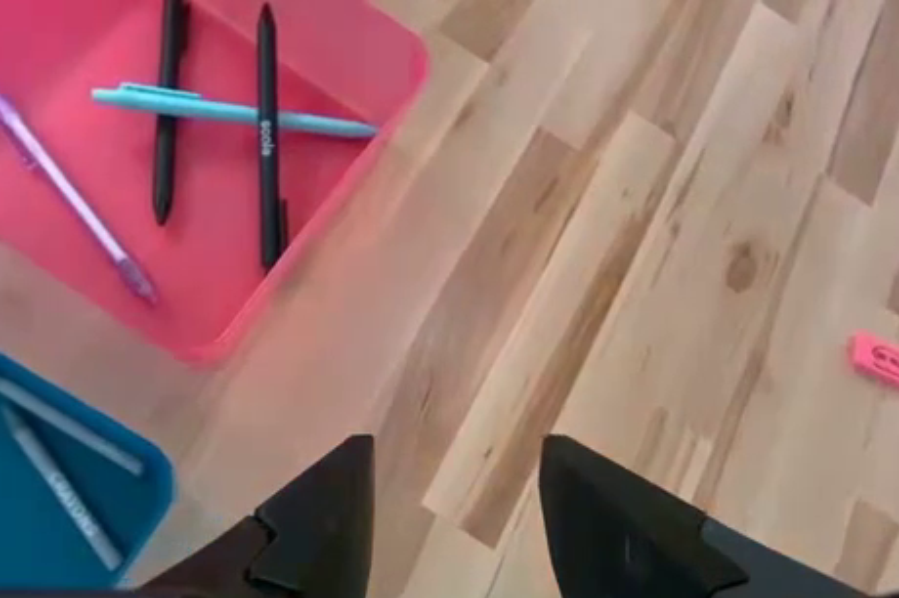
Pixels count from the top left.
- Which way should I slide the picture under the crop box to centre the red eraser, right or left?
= left
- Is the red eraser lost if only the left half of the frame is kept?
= yes
